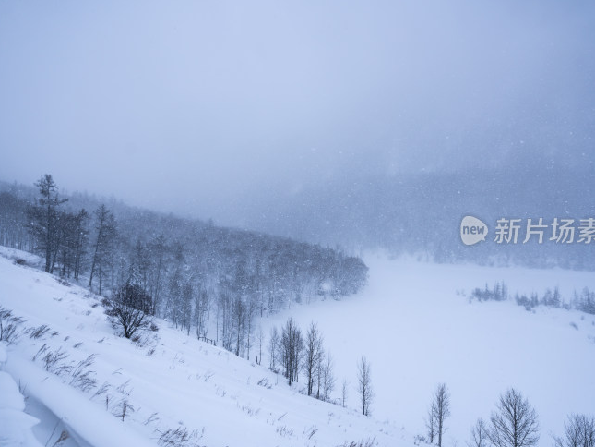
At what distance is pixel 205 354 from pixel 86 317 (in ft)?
21.8

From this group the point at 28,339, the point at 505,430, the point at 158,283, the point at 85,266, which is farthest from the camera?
the point at 158,283

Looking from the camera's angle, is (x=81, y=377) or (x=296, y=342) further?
(x=296, y=342)

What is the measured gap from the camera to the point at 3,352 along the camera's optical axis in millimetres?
4083

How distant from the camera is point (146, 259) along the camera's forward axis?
5373 cm

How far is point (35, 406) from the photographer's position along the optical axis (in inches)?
120

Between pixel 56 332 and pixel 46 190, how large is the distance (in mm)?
34562

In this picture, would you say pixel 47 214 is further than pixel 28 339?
Yes

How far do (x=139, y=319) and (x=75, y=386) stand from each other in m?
9.52

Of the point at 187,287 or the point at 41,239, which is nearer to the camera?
the point at 41,239

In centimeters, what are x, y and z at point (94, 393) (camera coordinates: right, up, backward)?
(-347, -293, -457)

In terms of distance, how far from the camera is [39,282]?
54.1 ft

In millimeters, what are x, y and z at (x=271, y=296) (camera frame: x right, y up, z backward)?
(-6567, -18560, -67419)

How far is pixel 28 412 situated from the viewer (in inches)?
115

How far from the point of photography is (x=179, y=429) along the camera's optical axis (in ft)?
14.4

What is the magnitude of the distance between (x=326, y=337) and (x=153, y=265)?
38298mm

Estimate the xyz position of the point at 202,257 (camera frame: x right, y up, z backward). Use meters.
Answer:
(-27.02, -10.02, -77.21)

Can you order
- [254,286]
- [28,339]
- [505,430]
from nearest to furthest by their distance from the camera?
1. [28,339]
2. [505,430]
3. [254,286]

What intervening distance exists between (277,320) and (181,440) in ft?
197

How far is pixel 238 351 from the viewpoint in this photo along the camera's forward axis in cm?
4418

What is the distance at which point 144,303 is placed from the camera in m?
15.5

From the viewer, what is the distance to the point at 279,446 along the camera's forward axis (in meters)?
5.25

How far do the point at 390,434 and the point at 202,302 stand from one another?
153ft
